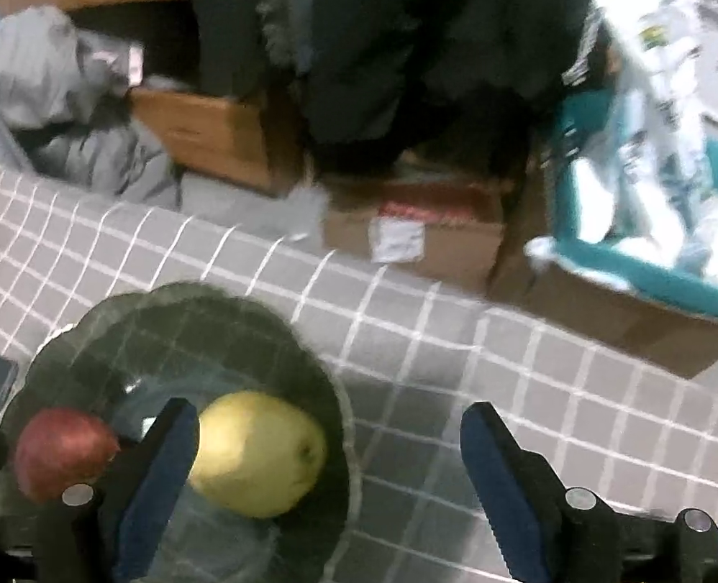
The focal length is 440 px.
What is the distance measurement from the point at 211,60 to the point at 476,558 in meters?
0.59

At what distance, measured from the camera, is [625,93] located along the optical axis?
1.126ft

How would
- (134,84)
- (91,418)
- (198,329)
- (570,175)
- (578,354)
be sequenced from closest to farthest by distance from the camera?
(91,418), (578,354), (198,329), (570,175), (134,84)

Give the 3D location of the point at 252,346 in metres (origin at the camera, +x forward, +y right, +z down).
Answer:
(0.267, -0.065, 0.034)

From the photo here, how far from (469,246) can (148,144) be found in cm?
64.2

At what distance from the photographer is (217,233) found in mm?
330

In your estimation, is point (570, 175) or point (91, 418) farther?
point (570, 175)

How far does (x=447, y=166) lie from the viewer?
2.456 feet

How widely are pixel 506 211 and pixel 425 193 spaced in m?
0.13

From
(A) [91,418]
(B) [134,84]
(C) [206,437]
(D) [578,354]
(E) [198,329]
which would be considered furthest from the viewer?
(B) [134,84]

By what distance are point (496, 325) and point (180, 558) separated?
0.25 meters

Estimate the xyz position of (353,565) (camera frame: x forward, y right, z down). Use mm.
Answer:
(207, -1, 147)

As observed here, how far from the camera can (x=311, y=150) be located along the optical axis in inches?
31.48

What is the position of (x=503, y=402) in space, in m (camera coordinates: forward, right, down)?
(0.260, 0.090, 0.068)

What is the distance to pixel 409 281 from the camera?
306 millimetres

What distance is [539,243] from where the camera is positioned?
0.41 m

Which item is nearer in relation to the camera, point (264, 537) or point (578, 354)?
point (264, 537)

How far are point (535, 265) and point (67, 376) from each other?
16.72 inches

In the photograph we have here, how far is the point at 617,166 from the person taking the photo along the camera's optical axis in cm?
40.2

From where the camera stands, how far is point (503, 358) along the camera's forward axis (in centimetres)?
27.1

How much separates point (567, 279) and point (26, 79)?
0.81m

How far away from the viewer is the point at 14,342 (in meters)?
0.30

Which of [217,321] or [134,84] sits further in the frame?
[134,84]
